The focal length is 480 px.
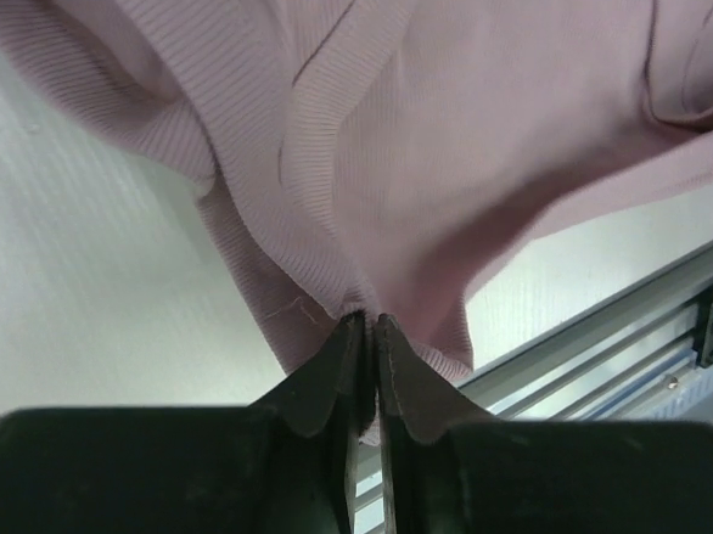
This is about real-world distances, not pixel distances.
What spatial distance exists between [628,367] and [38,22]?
1.189 ft

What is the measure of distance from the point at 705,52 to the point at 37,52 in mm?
254

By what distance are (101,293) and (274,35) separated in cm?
10.0

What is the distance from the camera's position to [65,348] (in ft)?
0.51

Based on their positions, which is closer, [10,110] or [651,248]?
[10,110]

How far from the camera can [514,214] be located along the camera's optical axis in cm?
21.0

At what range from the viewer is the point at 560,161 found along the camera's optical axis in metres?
0.21

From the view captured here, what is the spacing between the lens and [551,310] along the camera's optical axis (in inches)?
10.44

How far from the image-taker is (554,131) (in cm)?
20.7

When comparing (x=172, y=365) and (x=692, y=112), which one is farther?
(x=692, y=112)

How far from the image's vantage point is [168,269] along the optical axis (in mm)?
161

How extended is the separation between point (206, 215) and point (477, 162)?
0.370 ft

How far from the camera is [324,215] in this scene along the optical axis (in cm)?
15.7

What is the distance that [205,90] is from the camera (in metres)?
0.10

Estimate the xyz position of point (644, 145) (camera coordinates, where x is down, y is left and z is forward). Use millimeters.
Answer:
(-59, -139, 225)

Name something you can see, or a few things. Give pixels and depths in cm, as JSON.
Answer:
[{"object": "ribbed pink fabric", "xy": [455, 129], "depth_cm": 18.1}]

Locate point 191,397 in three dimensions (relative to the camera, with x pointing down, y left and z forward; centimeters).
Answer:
(5.0, 6.3, 18.3)

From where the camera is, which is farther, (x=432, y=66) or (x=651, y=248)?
(x=651, y=248)
